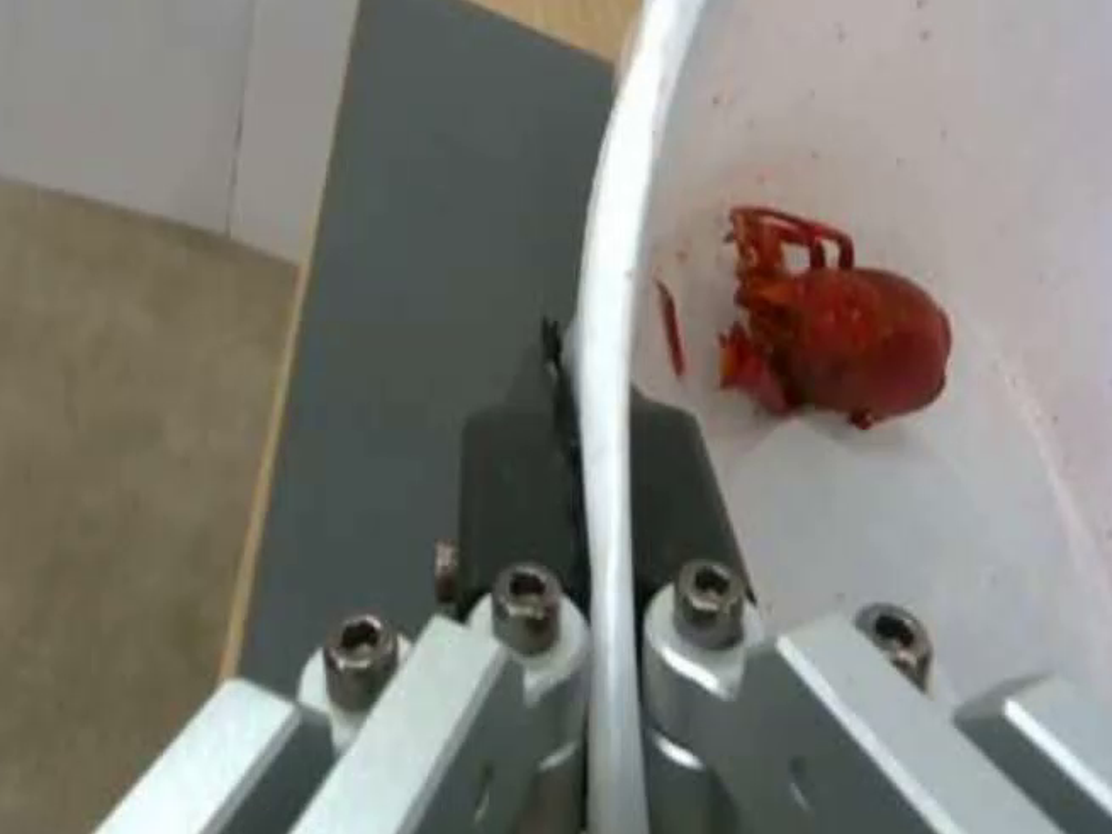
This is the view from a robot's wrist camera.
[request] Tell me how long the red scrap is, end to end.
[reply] Probably 0.052 metres.
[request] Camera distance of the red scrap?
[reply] About 0.191 metres from the camera.
